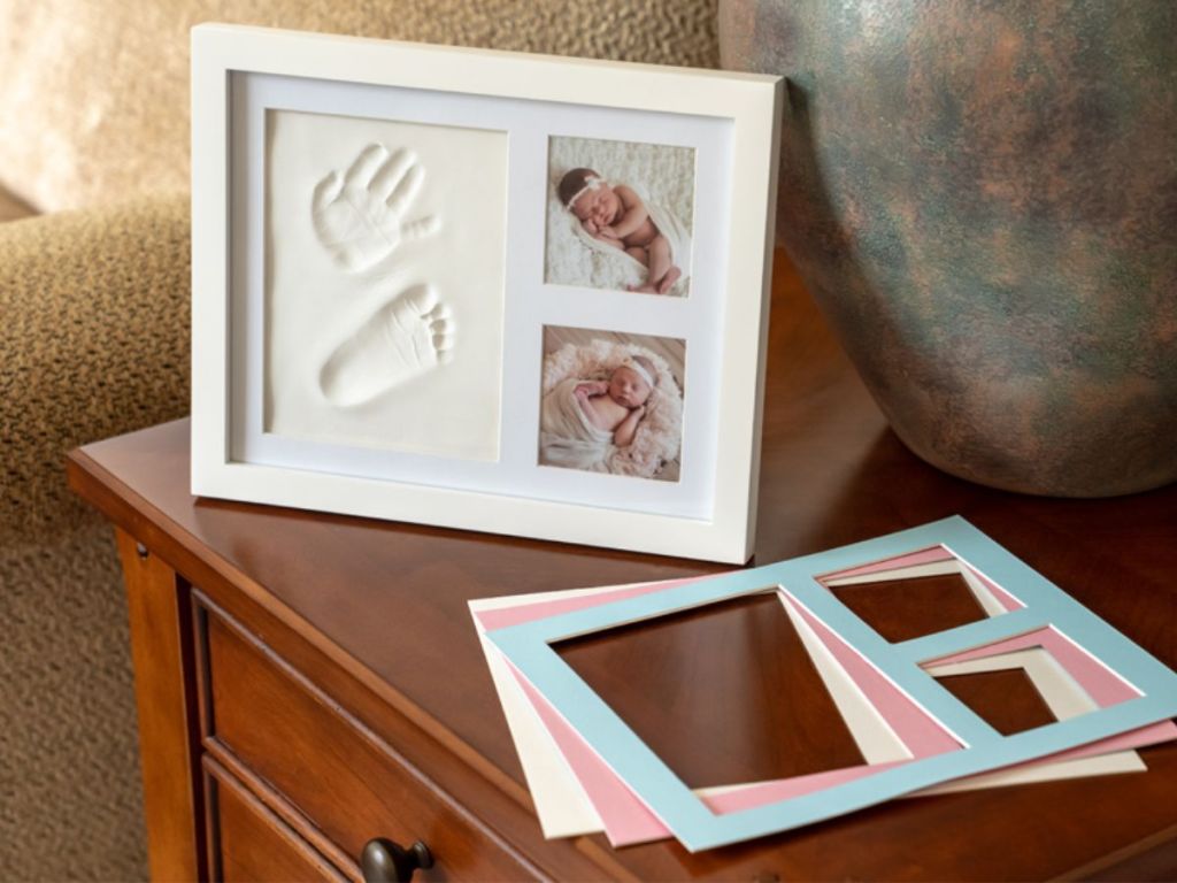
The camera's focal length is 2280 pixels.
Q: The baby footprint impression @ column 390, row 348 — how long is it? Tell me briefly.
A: It comes to about 7.7 centimetres.
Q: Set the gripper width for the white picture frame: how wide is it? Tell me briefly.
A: I'd put it at 29.4 centimetres.
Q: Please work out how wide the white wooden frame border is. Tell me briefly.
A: I'd say 29.2 centimetres.
